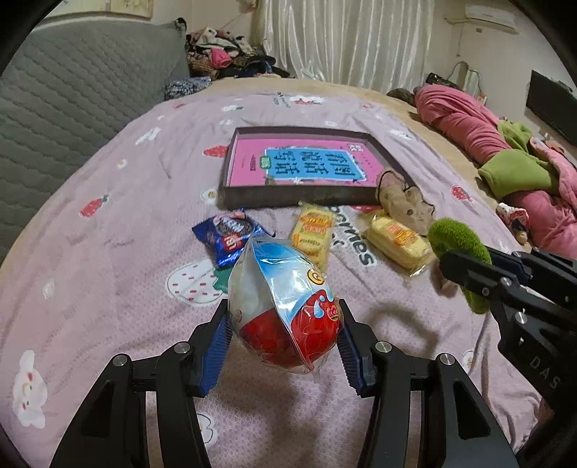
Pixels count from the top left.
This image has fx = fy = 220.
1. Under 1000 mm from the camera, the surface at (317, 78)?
No
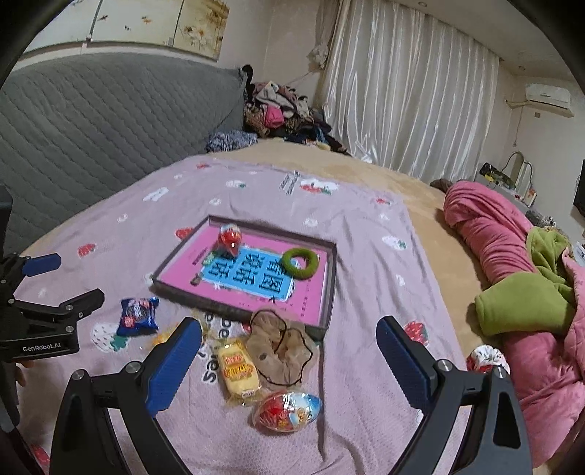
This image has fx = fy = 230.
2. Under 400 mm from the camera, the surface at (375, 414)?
Yes
